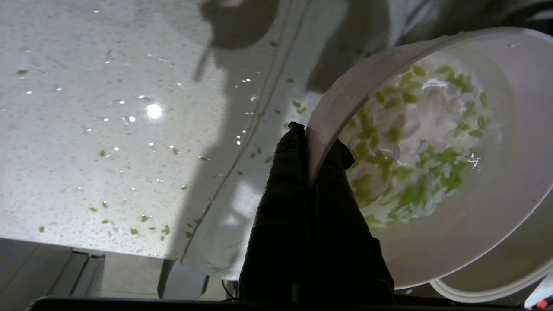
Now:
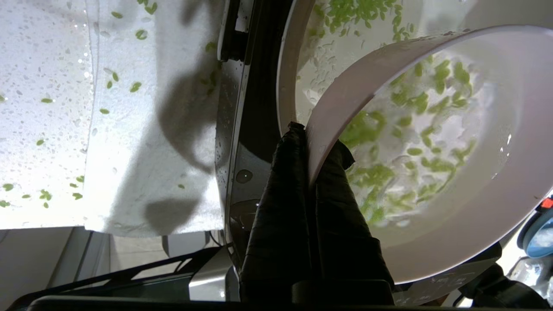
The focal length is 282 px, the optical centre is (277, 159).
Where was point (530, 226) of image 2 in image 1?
out of view
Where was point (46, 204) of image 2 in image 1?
[162, 236]
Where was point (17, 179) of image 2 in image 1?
[153, 212]
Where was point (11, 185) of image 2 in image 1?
[147, 215]
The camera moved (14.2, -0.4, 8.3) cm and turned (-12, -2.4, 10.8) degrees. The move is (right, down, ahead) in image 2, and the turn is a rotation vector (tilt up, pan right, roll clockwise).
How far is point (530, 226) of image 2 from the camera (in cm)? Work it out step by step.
Same point in image 1: out of view, so can't triangulate
Depth ≈ 71.1 cm
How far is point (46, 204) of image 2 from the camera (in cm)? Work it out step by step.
Same point in image 1: (162, 236)
Lens distortion: small
Corrected for the turn = (162, 236) rotated by (12, 2.4, -10.8) degrees = (190, 193)
Shift in x = 190 - 46 = 144 px
Pixels from centre = 190 - 277 = -87 px
Depth = (focal length * move right - pixels from centre * move ahead) / shift = (282 * 14.2 - (-87) * 8.3) / 144 = (4004.4 - (-722.1)) / 144 = 4726.5 / 144 = 32.8 cm
